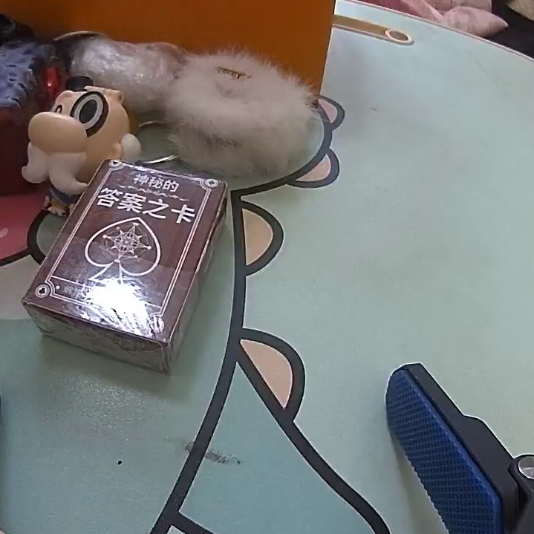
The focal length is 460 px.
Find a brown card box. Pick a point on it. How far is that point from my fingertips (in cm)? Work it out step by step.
Where the fingertips would meet: pixel (206, 355), depth: about 12.9 cm
Brown card box: pixel (117, 282), depth: about 12.2 cm
Forward = object depth - fingertip depth = 12.2 - 12.9 = -0.7 cm
Right of the fingertips: about -2.4 cm
Down from the fingertips: about -2.2 cm
Total distance = sqrt(forward^2 + right^2 + down^2) = sqrt((-0.7)^2 + (-2.4)^2 + (-2.2)^2) = 3.3 cm
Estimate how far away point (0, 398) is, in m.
0.119
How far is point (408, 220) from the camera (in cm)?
16.1
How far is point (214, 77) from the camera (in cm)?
16.2
